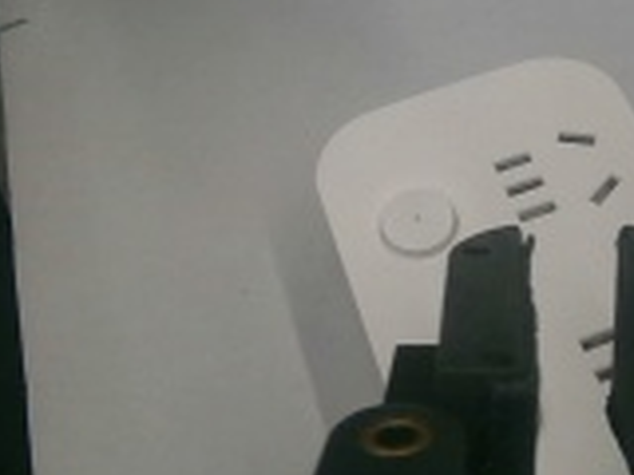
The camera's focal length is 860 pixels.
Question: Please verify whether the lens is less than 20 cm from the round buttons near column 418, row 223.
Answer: Yes.

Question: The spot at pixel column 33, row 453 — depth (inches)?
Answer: 7.8 in.

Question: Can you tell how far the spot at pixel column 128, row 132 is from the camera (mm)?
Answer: 241 mm.

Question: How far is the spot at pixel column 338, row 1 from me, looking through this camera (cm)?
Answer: 25.2 cm.

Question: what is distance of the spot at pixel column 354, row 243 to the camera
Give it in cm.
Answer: 17.1 cm.

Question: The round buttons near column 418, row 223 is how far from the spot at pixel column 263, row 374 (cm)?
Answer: 5.3 cm.

